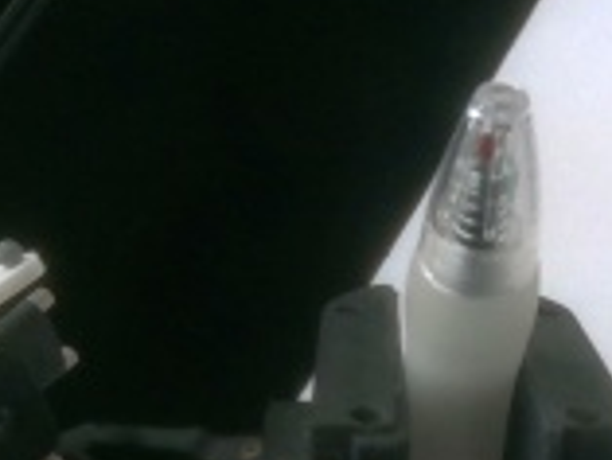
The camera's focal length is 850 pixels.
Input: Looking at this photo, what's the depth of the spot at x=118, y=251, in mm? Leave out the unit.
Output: 1218
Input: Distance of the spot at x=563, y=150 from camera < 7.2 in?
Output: No
